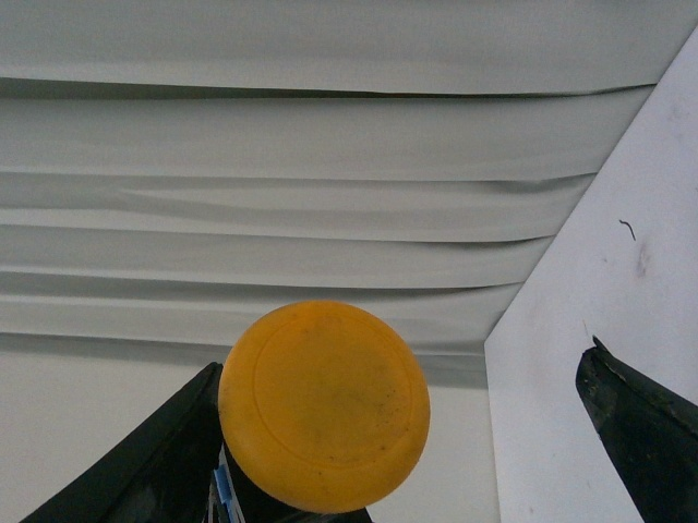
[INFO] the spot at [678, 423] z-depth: 7.1 cm.
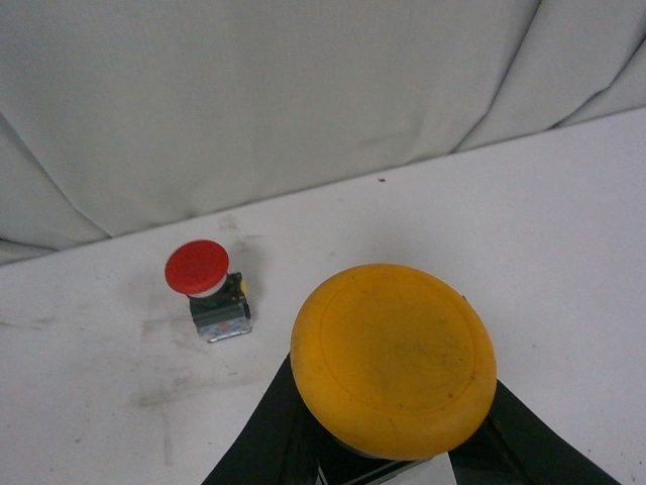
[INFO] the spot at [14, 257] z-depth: 32.8 cm.
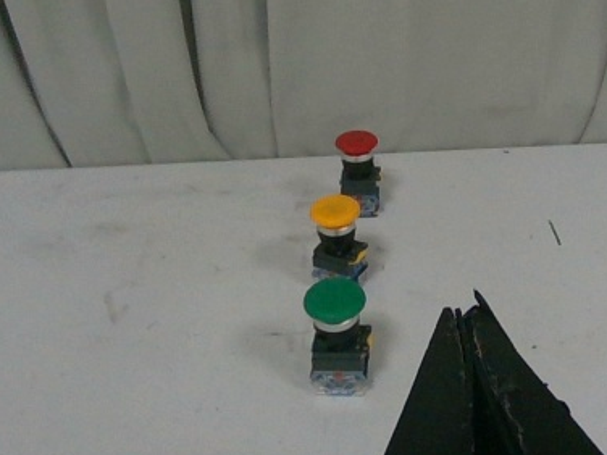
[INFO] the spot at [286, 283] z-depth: 53.5 cm.
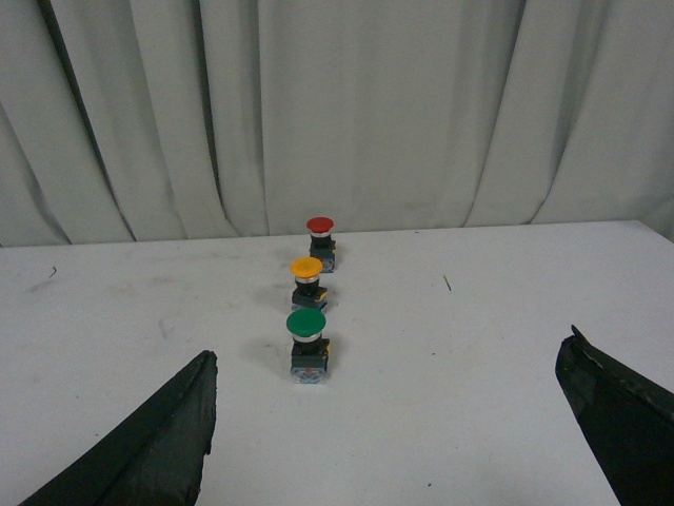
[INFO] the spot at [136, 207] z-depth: 66.2 cm.
